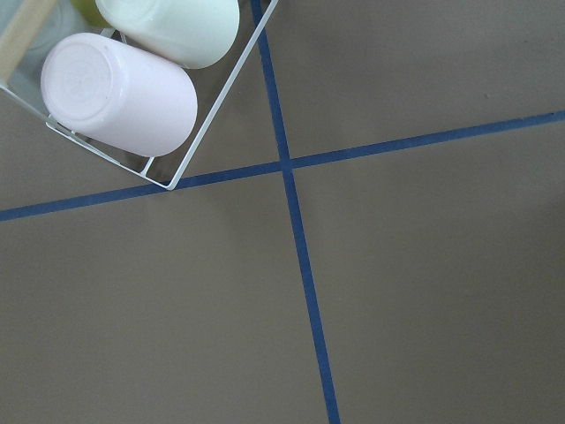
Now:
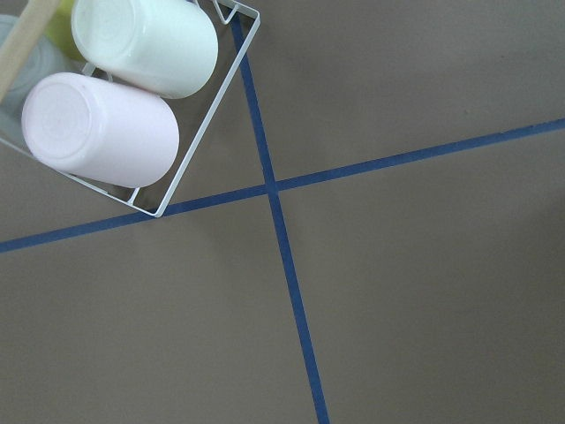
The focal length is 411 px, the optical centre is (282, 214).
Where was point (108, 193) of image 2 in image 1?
[120, 164]
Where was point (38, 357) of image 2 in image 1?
[47, 324]
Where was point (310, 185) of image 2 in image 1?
[324, 164]
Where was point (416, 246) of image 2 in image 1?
[429, 229]
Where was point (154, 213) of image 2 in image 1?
[166, 185]
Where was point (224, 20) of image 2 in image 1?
out of view
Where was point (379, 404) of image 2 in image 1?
[384, 384]
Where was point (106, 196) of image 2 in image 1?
[118, 166]
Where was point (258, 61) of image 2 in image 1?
[276, 37]
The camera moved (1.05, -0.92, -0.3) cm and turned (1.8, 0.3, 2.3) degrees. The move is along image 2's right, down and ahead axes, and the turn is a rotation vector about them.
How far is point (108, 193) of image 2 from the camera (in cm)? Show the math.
In image 1: (120, 164)
Lens distortion: small
With the camera's turn undone = (120, 164) rotated by (-1.8, -0.3, -2.3) degrees = (116, 184)
Shift in y = 184 - 193 = -9 px, too small to triangulate
Estimated depth ≈ 40.0 cm
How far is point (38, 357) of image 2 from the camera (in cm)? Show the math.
In image 1: (47, 324)
Lens distortion: small
With the camera's turn undone = (47, 324) rotated by (-1.8, -0.3, -2.3) degrees = (47, 348)
Shift in x = 47 - 38 = 9 px, too small to triangulate
Estimated depth ≈ 38.2 cm
